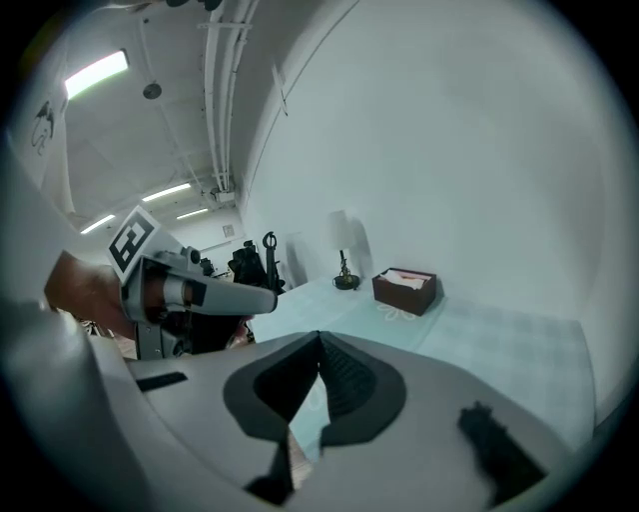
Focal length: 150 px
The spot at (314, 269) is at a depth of 1.30 metres.
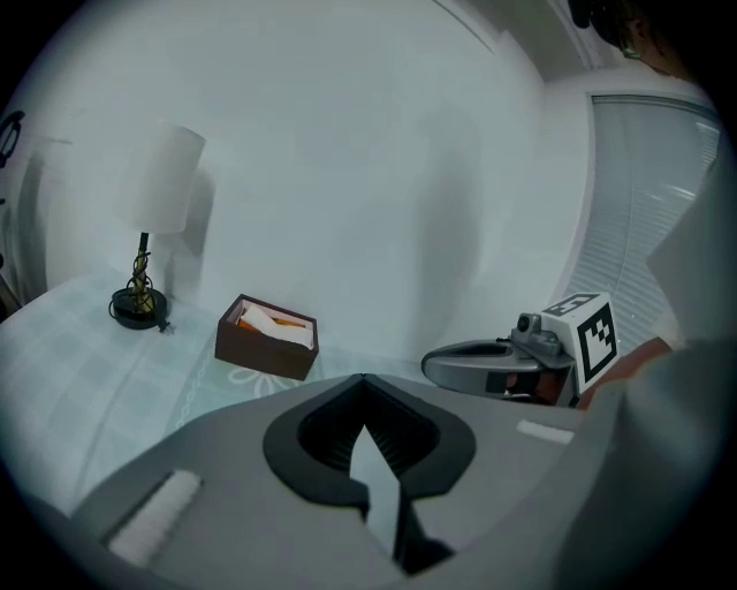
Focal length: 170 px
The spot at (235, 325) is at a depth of 0.27 metres.
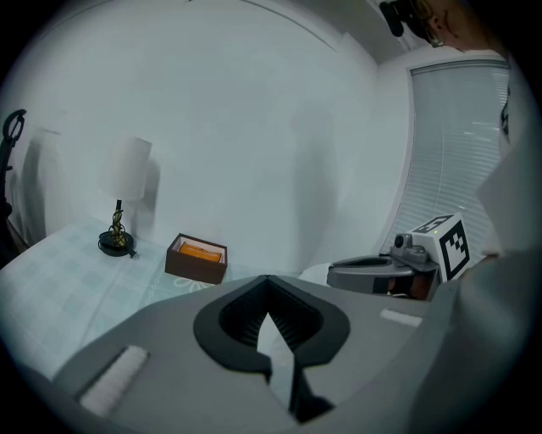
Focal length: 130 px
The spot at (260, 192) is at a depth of 0.52 metres.
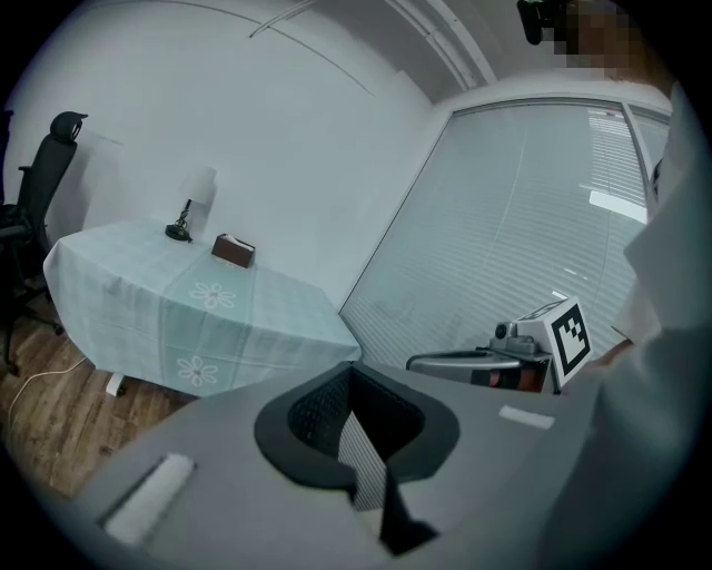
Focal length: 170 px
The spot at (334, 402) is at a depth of 0.08 metres.
